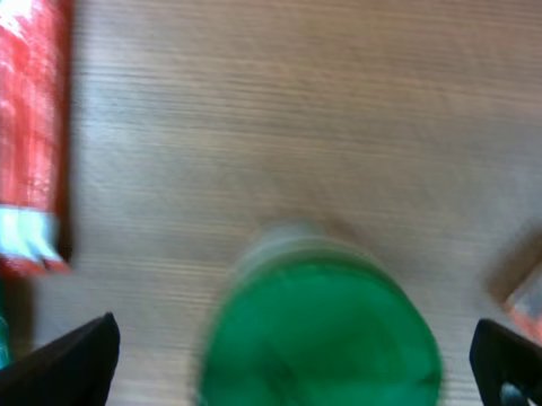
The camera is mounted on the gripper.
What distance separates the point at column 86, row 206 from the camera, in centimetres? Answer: About 17.8 cm
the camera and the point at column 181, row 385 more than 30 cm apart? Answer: No
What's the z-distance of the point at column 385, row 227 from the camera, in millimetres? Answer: About 171 mm
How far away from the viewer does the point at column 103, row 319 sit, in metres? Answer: About 0.093 m
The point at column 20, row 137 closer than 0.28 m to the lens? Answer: Yes
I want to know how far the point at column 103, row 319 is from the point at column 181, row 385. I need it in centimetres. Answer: About 11.1 cm
